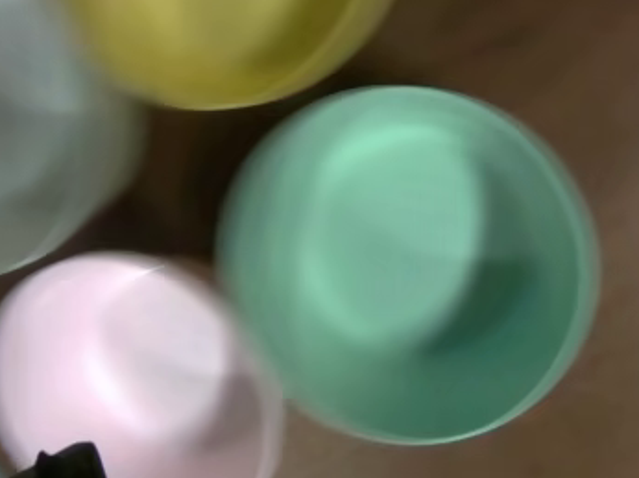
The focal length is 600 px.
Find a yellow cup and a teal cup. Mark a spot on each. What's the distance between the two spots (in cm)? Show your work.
Yellow cup: pixel (222, 11), depth ~ 22.6 cm
Teal cup: pixel (410, 270), depth ~ 23.9 cm
Gap across the image ~ 12.1 cm
Depth gap = 23.9 - 22.6 = 1.3 cm
Distance = sqrt(gap across the image**2 + depth gap**2) = sqrt(12.1**2 + 1.3**2) = 12.2 cm
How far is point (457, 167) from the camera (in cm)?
22.5
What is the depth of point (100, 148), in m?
0.25
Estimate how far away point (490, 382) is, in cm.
23.1
